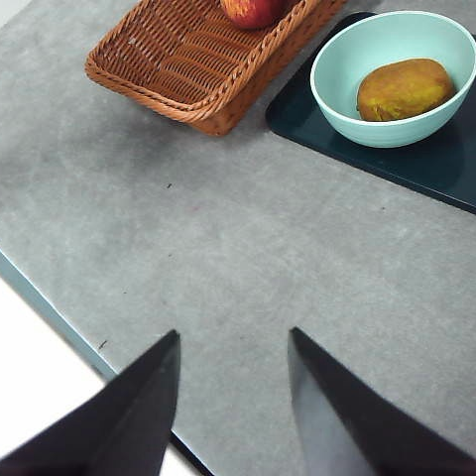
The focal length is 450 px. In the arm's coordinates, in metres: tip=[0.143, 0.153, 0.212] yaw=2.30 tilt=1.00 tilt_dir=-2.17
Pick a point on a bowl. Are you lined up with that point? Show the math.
Bowl: at (386, 39)
Spot straight below the gripper: (342, 451)
Offset right in the picture ≈ 0.082 m
Offset up in the picture ≈ 0.305 m
Picture right, in the arm's axes = (cos(yaw), sin(yaw)) = (cos(2.30), sin(2.30)) = (-0.666, 0.746)
Picture up, in the arm's axes = (-sin(yaw), cos(yaw)) = (-0.746, -0.666)
Move = offset right * picture right + offset up * picture up = 0.082 * (-0.666, 0.746) + 0.305 * (-0.746, -0.666) = (-0.282, -0.142) m
Target = tip + move = (0.143, 0.153) + (-0.282, -0.142) = (-0.139, 0.011) m
Distance to move = sqrt((-0.282)^2 + (-0.142)^2) = 0.316 m
Lined up (within 0.02 m)? 0.316 >= 0.02, so no
